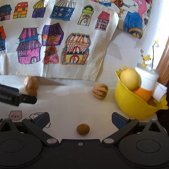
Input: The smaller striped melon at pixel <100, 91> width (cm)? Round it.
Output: 5 centimetres
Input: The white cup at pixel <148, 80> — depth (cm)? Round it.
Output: 22 centimetres
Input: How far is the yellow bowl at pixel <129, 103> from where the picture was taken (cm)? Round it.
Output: 24 centimetres
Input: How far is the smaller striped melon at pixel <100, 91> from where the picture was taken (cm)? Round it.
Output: 30 centimetres
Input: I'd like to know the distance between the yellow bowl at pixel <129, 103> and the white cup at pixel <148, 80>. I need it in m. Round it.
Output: 0.08 metres
